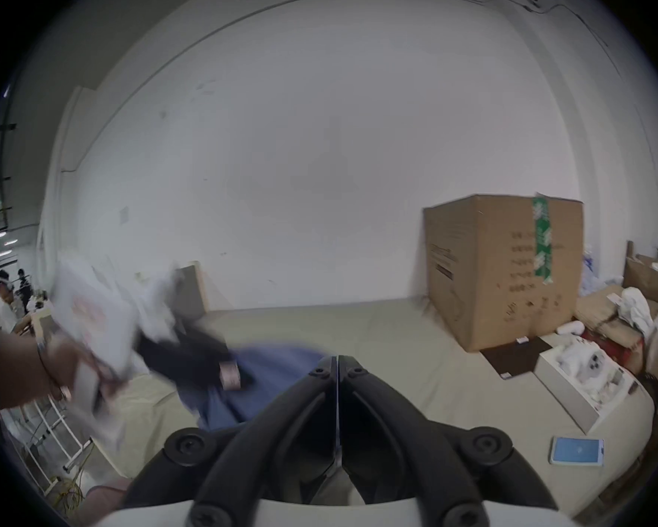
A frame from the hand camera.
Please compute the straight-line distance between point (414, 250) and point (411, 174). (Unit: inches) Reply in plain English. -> 16.6 in or so.
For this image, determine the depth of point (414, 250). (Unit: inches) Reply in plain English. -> 43.8 in or so.
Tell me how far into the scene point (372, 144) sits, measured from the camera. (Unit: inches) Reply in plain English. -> About 41.3 in.
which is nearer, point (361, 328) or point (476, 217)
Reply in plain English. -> Point (476, 217), by the look of it.
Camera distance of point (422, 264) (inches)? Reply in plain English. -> About 43.9 in.
